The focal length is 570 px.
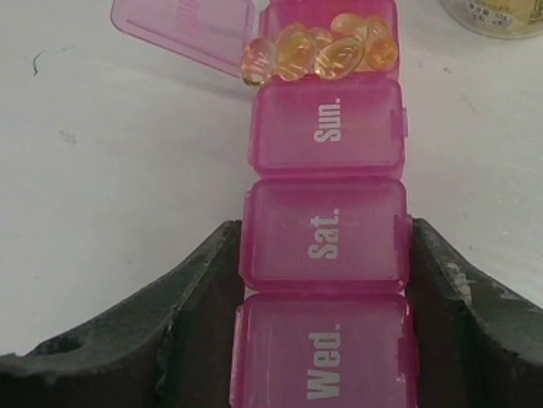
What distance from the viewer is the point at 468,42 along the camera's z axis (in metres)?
0.189

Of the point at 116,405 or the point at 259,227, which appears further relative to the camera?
the point at 259,227

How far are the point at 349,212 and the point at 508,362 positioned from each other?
0.073 m

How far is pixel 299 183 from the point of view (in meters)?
0.139

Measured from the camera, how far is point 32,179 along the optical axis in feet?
0.660

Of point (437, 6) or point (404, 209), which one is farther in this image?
point (437, 6)

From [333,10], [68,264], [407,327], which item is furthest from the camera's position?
[68,264]

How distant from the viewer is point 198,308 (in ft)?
0.312

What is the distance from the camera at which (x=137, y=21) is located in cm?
13.9

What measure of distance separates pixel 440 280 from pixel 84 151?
142 mm

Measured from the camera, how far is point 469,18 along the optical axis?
0.607 ft

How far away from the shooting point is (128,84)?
0.685ft

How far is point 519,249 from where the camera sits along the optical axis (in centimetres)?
16.2

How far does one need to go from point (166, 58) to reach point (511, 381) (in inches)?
7.03

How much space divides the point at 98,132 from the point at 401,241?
0.399 feet

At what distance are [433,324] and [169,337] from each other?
5.0 centimetres

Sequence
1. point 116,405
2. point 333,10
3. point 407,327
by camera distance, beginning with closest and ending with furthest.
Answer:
1. point 116,405
2. point 407,327
3. point 333,10

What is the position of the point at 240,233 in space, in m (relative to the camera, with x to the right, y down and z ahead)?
(-0.007, 0.007, 0.138)

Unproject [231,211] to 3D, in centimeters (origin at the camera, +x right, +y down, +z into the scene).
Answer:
(-1.2, 0.2, 18.3)

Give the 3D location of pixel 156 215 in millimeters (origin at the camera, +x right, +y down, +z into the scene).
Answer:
(-37, 3, 188)

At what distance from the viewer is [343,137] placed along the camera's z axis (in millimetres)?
140

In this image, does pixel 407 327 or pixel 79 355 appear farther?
pixel 407 327

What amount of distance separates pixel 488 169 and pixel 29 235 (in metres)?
0.149
